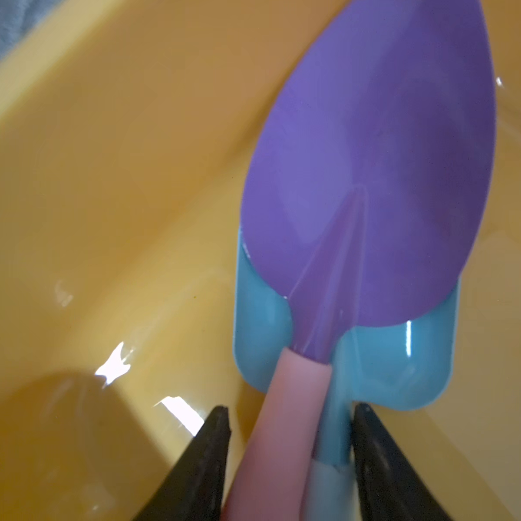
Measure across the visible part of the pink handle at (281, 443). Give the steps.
Actual span ~ 1.6 cm
Edge pixels: (252, 433), (311, 454)
Apparent span = sqrt((311 - 252)**2 + (454 - 433)**2) = 63 px
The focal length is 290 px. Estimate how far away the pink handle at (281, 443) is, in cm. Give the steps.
Distance from the camera = focal length * actual span / apparent span = 290 * 1.6 / 63 = 7.4 cm
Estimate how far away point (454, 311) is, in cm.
9.8
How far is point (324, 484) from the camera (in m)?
0.080
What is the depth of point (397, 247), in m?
0.093
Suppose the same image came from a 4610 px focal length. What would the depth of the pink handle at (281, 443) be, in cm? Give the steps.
Distance from the camera = focal length * actual span / apparent span = 4610 * 1.6 / 63 = 117.1 cm
